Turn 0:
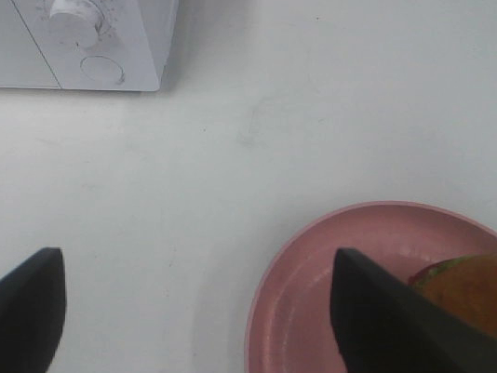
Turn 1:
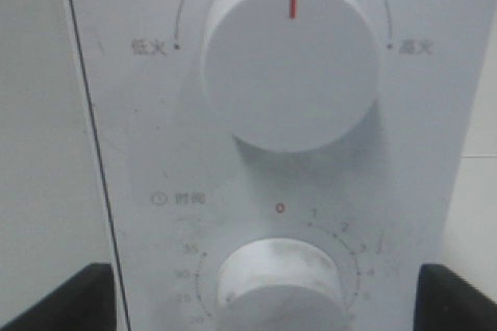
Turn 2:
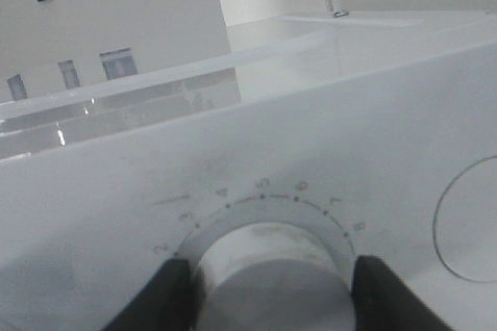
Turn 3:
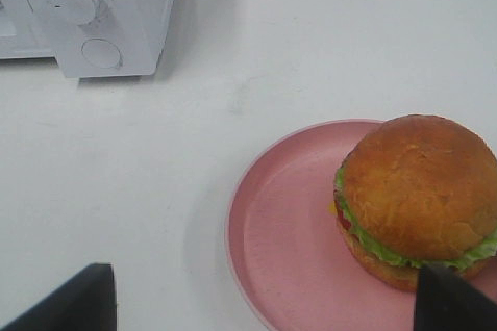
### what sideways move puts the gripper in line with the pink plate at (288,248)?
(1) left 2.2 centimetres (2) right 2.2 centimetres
2

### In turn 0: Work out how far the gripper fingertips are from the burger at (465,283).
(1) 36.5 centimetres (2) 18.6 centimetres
2

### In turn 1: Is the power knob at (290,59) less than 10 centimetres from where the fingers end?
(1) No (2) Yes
2

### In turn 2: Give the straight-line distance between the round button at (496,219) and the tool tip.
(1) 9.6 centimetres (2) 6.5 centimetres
2

